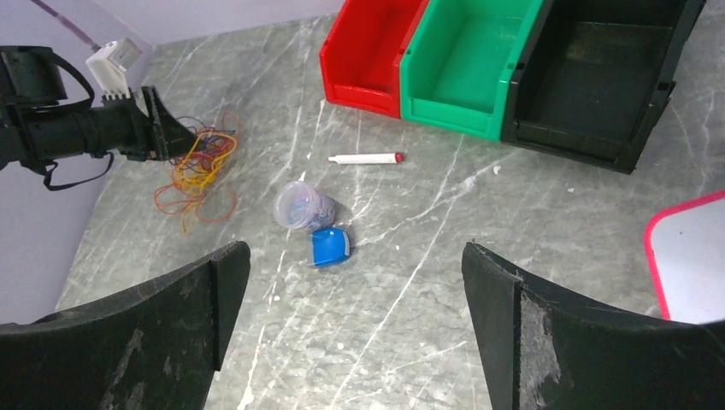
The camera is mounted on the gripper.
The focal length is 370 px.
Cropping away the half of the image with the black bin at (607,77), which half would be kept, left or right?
left

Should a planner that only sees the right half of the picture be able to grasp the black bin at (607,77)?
yes

